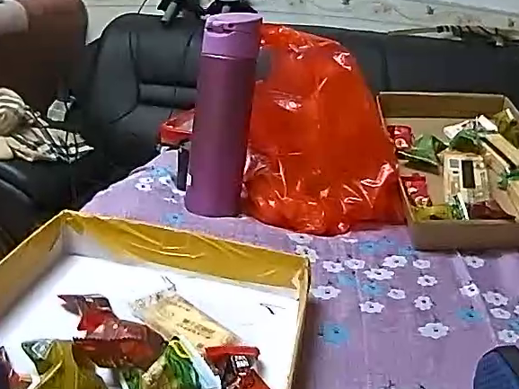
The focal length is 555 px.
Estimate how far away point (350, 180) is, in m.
0.61
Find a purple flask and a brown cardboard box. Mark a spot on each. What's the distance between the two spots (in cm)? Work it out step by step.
Purple flask: at (223, 118), depth ≈ 59.3 cm
Brown cardboard box: at (493, 235), depth ≈ 54.0 cm
Difference in the image plane ≈ 31.1 cm
Depth difference = 59.3 - 54.0 = 5.3 cm
Distance = √(difference in the image plane² + depth difference²) = √(31.1² + 5.3²) = 31.5 cm
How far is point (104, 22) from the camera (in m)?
2.06
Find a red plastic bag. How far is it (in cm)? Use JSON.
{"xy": [322, 131], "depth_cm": 59.5}
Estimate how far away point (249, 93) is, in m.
0.60
